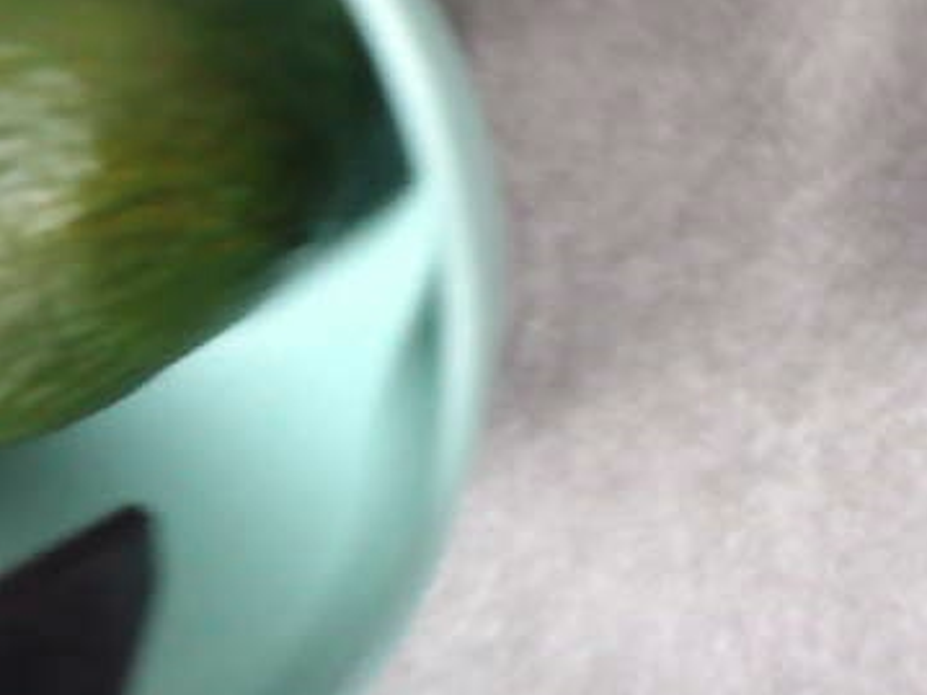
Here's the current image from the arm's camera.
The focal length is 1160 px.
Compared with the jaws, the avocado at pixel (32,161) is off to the left.
